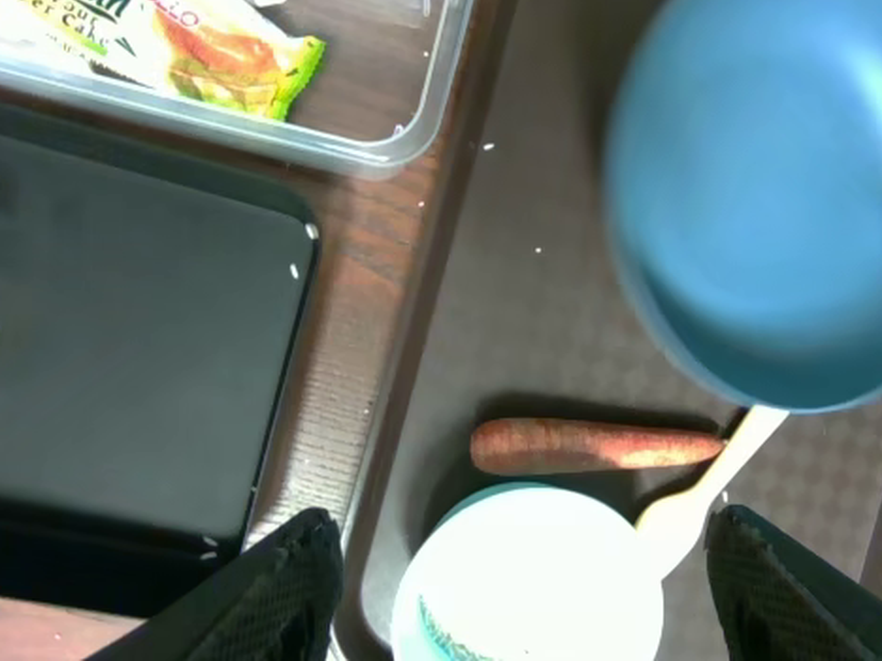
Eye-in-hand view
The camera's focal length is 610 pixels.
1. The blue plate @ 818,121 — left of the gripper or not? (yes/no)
no
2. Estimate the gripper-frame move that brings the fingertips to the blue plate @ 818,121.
right: 5.8 inches, up: 1.2 inches and forward: 9.5 inches
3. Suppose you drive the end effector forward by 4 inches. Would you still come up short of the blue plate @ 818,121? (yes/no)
yes
